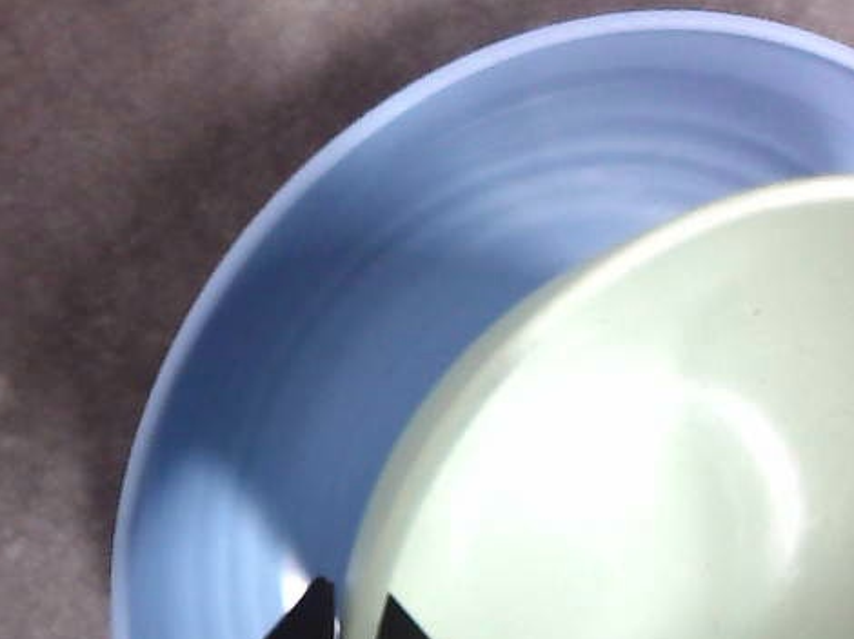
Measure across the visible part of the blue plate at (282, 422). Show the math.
Actual size ~ 15.4 cm
Opposite edges: (115, 539), (795, 29)
Size in pixels = sqrt((795 - 115)**2 + (539 - 29)**2) = 850 px
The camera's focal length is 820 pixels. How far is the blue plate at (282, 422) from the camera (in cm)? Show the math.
Distance = focal length * actual size / size in pixels = 820 * 15.4 / 850 = 14.9 cm
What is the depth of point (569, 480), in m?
0.17
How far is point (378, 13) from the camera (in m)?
0.16
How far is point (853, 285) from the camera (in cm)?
13.9
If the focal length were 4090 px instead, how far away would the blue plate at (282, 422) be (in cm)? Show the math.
Distance = focal length * actual size / size in pixels = 4090 * 15.4 / 850 = 74.1 cm
